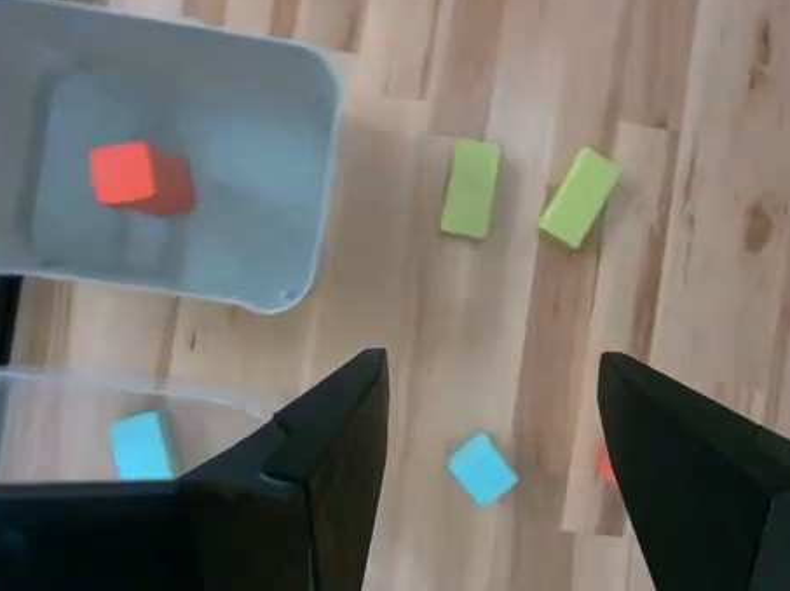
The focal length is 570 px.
Which way along the image's horizontal axis does the red-orange block near x=138, y=175 need to go to meet the small light blue cube near x=480, y=469? Reply with left or right.
right

Does the light blue block near x=138, y=433 sit right of your fingertips?
no

Compared to the red-orange block near x=138, y=175, which way vertically is the small light blue cube near x=480, y=469 in the image, down or up?
down

in the picture, is the red-orange block near x=138, y=175 down or up relative to the light blue block near x=138, y=433?
up

